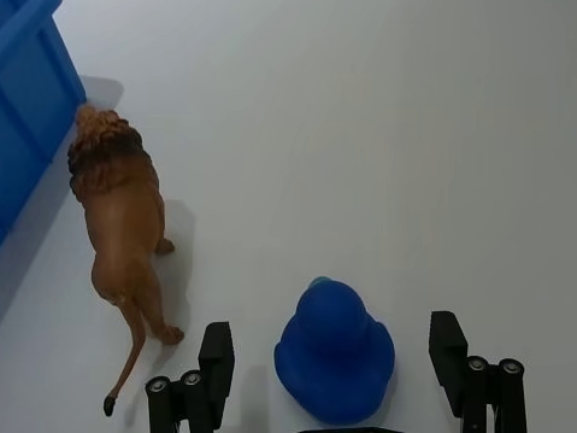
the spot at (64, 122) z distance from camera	0.291 m
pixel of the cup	no cup in view
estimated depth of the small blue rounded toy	0.169 m
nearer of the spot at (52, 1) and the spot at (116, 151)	the spot at (116, 151)
